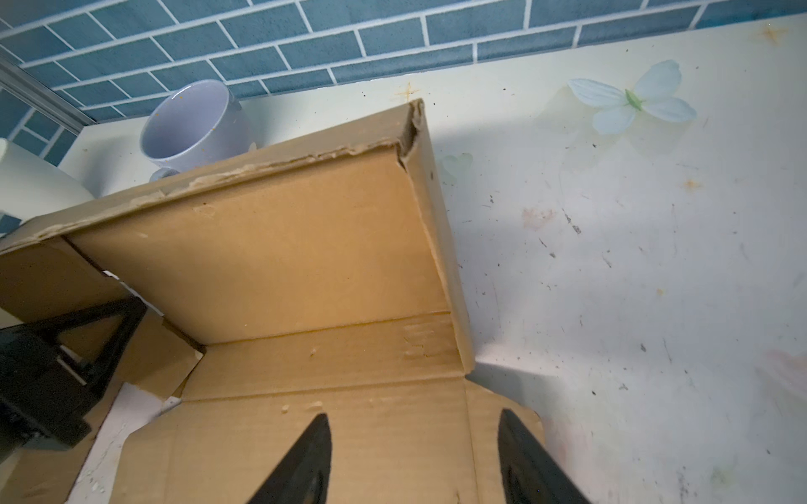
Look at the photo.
how far forward along the gripper's axis is the paper box located at (x=287, y=250) relative to the finger tips
Answer:
About 12.0 centimeters.
is the gripper right of the paper box located at (x=287, y=250)
Answer:
Yep
